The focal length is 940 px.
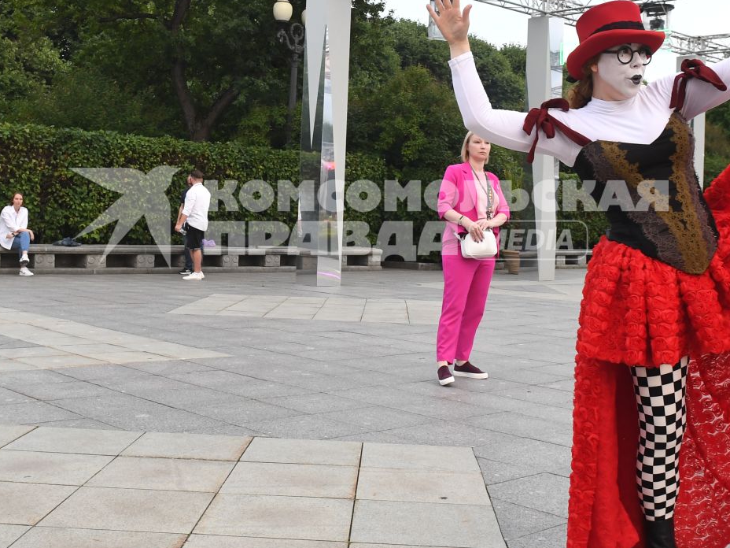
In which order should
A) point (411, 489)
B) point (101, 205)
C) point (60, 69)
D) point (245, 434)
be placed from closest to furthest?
point (411, 489) → point (245, 434) → point (101, 205) → point (60, 69)

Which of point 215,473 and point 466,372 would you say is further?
point 466,372

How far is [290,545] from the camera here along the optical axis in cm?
333

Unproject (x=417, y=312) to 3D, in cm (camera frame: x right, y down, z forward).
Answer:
(66, 48, 1202)

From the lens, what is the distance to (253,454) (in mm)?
4563

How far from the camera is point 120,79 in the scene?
80.6 ft

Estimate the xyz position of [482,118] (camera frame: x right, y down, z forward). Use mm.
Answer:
(402, -532, 3200)

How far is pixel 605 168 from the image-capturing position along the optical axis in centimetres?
301

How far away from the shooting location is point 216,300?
12710mm

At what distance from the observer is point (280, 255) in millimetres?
19498

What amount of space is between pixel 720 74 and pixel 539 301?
37.9 feet

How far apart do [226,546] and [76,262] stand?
1423cm

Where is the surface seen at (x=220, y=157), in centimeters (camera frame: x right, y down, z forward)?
(-296, -241, 1929)

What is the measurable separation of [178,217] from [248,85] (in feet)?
26.2

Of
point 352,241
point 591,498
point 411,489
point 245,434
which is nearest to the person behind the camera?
point 591,498

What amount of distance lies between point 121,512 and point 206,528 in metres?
0.38

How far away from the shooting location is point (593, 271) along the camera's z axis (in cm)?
301

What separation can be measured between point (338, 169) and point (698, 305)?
12851 mm

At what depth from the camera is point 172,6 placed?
24512mm

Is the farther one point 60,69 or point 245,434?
point 60,69

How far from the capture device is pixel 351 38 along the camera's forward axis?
23504mm

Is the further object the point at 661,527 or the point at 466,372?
the point at 466,372

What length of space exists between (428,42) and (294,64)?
31265mm
